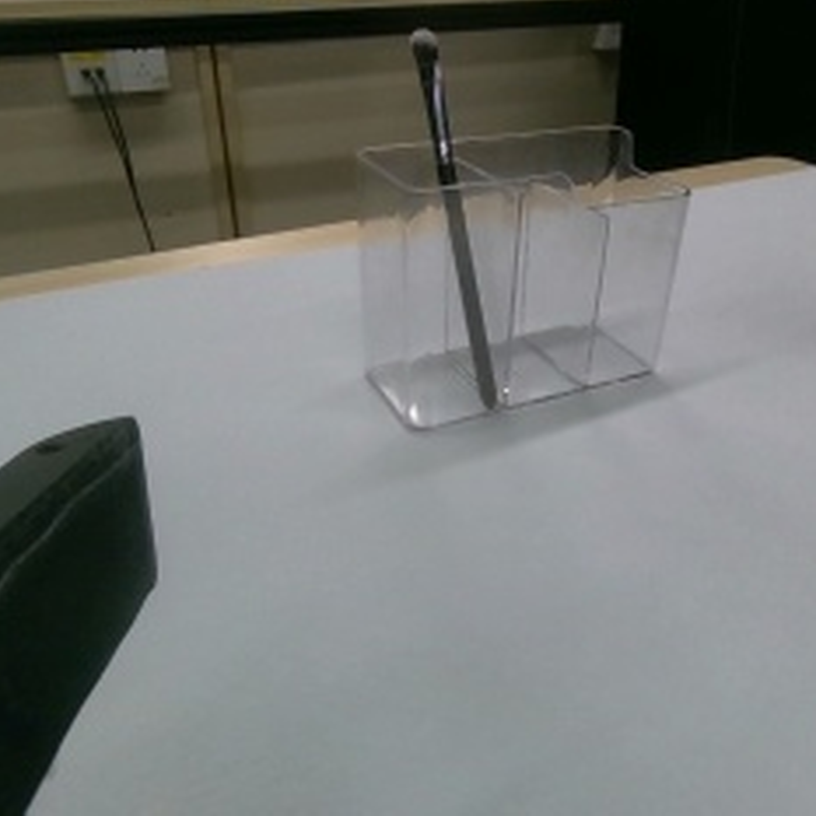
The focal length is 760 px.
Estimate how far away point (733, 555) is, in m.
0.251
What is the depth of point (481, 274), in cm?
28.3
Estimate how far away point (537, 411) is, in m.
0.324
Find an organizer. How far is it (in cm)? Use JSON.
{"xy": [572, 222], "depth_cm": 28.8}
